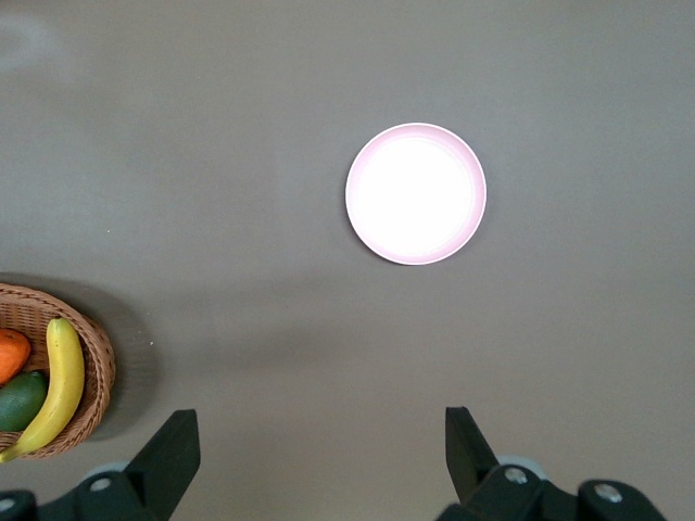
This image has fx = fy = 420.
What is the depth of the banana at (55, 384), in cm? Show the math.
Physical size ≈ 16.8 cm
Edges: (30, 452), (75, 332)
Size in pixels = √((75 - 30)² + (452 - 332)²) = 128 px
Depth = focal length × physical size / size in pixels = 420 × 16.8 / 128 = 55.1 cm
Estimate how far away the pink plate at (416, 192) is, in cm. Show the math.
Physical size ≈ 19.6 cm
Edges: (384, 256), (447, 130)
Size in pixels = √((447 - 384)² + (256 - 130)²) = 141 px
Depth = focal length × physical size / size in pixels = 420 × 19.6 / 141 = 58.4 cm
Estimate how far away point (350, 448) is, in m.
0.652
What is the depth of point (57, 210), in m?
0.615
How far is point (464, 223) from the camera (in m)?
0.595
